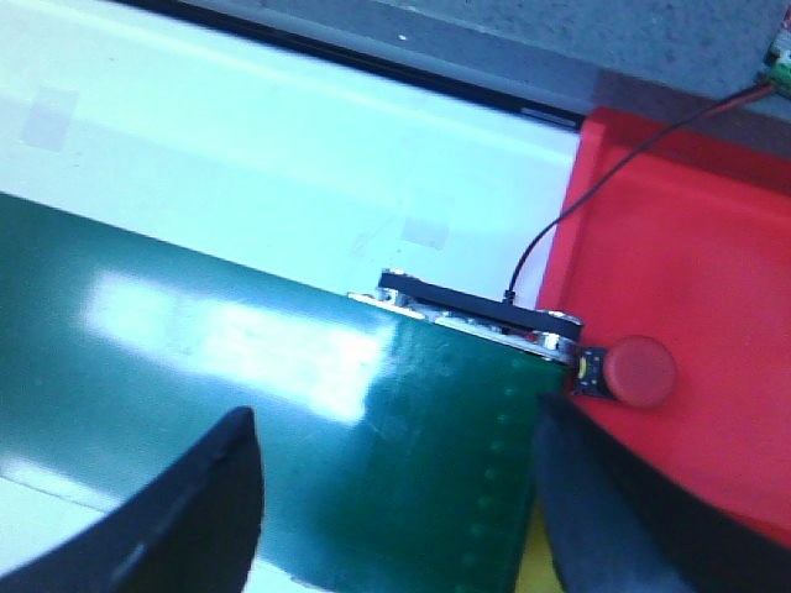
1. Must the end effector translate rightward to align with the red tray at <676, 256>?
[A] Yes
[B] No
[A] Yes
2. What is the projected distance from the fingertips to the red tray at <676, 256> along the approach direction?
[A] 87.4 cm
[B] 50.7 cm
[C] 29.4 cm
[C] 29.4 cm
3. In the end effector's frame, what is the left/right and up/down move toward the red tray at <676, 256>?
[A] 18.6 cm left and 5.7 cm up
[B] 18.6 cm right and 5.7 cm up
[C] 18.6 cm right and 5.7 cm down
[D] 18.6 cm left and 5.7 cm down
[C] 18.6 cm right and 5.7 cm down
